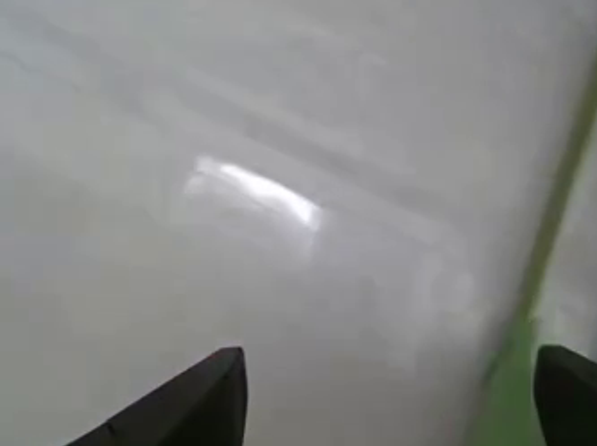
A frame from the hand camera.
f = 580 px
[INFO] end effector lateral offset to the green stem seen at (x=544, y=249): 1.6 inches right
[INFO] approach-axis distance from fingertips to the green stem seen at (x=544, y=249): 1.6 inches
